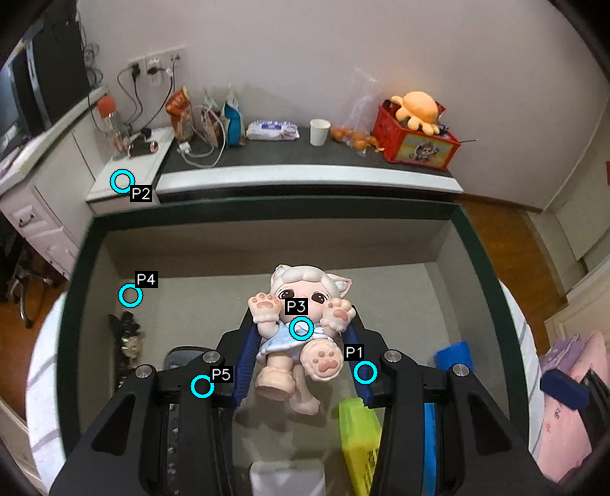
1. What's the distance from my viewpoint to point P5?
around 6.0 centimetres
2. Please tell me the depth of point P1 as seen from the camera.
around 7.0 centimetres
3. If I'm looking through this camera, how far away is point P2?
around 59.3 centimetres
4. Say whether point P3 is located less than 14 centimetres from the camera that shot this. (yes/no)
yes
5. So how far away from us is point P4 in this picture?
around 14.2 centimetres
